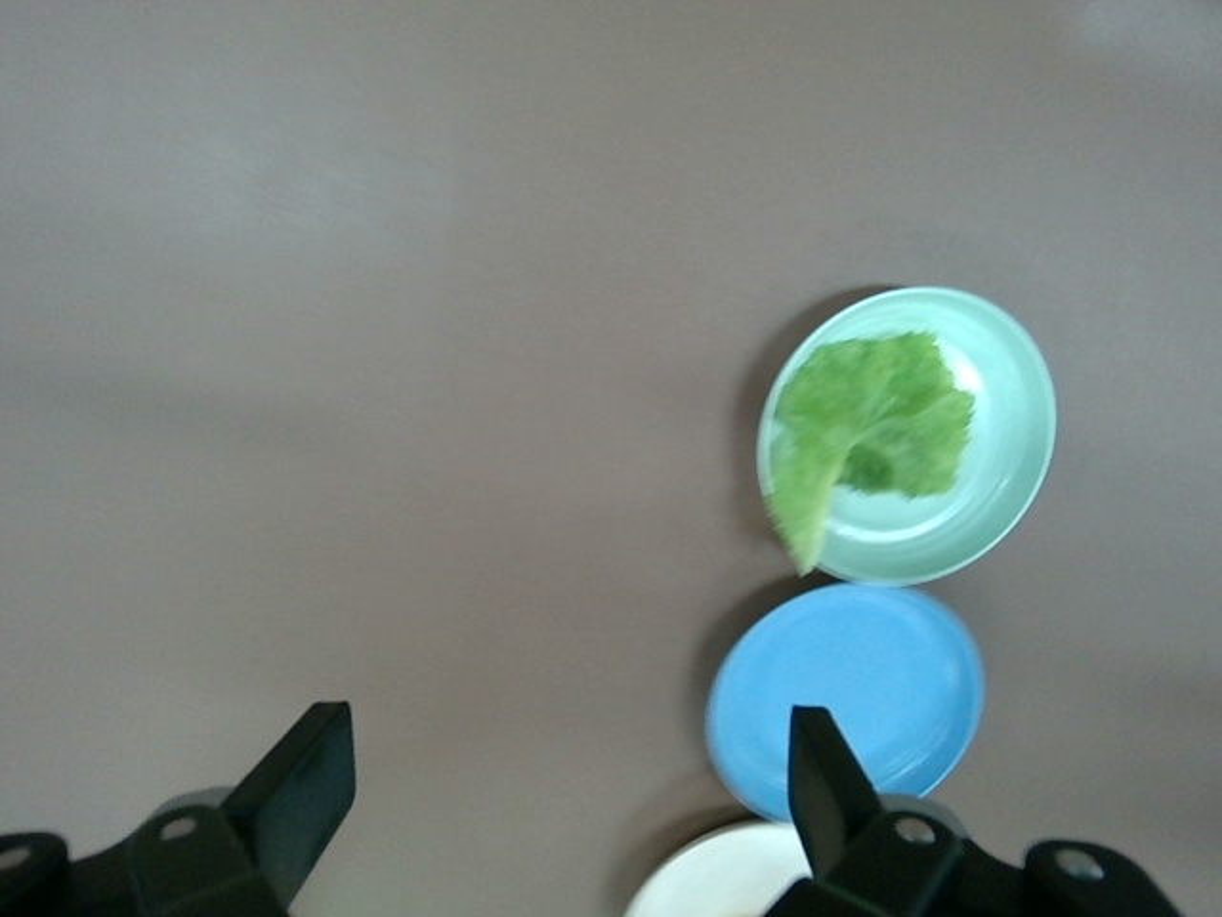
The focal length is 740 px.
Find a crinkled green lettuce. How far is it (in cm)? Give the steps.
Location: (871, 415)
Edge pixels: (772, 483), (952, 378)
Apparent size = √((952 − 772)² + (483 − 378)²) = 208 px
True size ≈ 13.7 cm
Distance = focal length × true size / apparent size = 740 × 13.7 / 208 = 48.7 cm
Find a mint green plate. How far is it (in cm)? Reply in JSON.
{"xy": [892, 539], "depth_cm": 51.6}
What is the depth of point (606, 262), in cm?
46.9
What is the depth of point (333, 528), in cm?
49.7
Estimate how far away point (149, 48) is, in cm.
42.2
